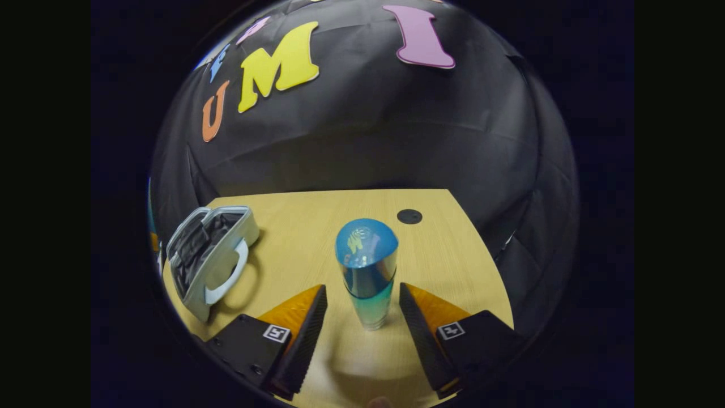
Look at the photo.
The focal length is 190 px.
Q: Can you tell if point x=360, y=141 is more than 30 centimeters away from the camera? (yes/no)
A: Yes.
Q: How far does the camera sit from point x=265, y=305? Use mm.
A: 246 millimeters.
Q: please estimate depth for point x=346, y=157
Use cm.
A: 56.9 centimeters.
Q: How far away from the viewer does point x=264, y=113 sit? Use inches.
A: 18.5 inches.
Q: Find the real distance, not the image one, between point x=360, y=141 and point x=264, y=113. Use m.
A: 0.360 meters.
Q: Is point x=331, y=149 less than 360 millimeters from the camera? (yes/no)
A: No.
